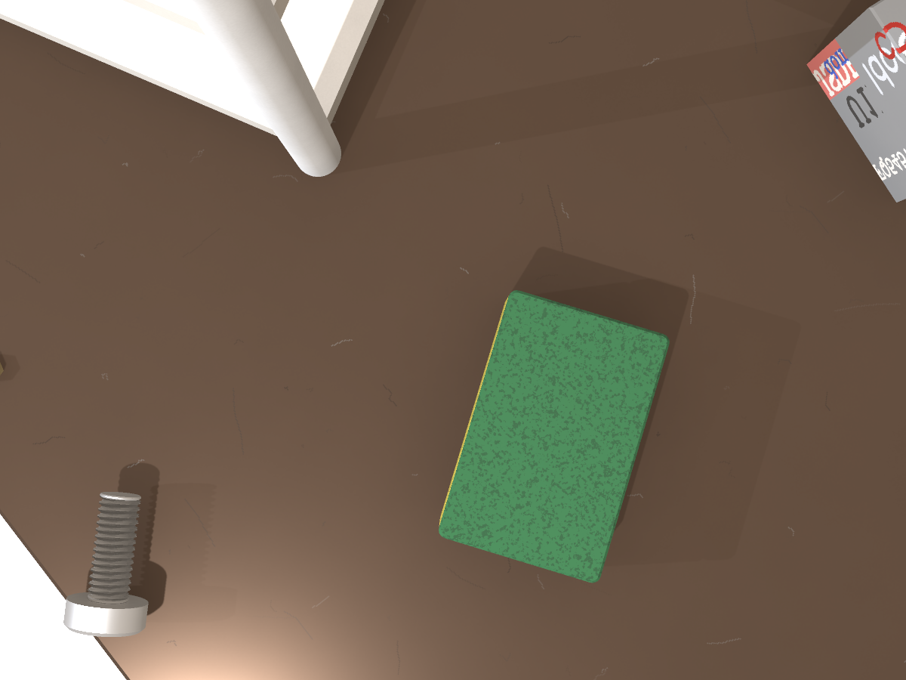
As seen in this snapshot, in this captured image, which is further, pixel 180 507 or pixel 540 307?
pixel 180 507

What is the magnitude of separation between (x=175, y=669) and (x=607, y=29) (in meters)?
0.308

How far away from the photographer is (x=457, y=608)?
0.465 meters

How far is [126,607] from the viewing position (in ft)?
1.448

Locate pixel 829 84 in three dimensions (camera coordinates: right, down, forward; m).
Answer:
(0.149, -0.101, 0.464)

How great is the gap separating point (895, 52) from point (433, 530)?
24.4cm

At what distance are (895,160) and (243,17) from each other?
0.280 m

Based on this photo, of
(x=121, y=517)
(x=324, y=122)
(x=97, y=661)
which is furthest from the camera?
(x=97, y=661)

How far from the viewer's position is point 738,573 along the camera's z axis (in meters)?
0.465

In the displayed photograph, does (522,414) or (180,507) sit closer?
(522,414)

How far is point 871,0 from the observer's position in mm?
474

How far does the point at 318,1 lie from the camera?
462 mm

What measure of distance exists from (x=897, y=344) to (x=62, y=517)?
34.0 centimetres

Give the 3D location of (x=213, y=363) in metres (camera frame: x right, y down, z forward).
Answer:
(-0.096, 0.009, 0.469)

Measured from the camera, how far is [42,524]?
0.466m

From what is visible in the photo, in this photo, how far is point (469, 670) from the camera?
464 mm

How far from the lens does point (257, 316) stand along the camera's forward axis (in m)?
0.469

